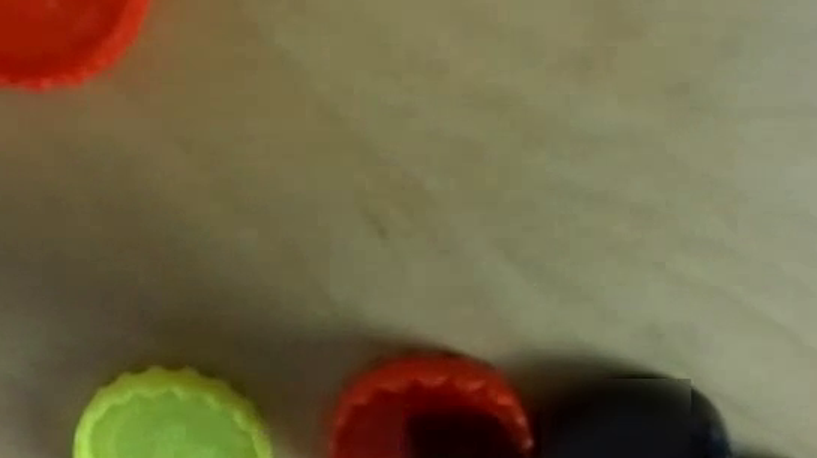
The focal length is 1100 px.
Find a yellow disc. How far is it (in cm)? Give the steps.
Position in the image: (168, 445)
Endpoints: (74, 443), (270, 455)
Span in the image = sqrt((270 - 74)**2 + (455 - 443)**2) = 196 px
True span ~ 3.2 cm
Depth = focal length * true span / span in the image = 1100 * 3.2 / 196 = 18.0 cm
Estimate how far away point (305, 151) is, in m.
0.15
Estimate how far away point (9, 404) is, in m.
0.18
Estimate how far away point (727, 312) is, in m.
0.16
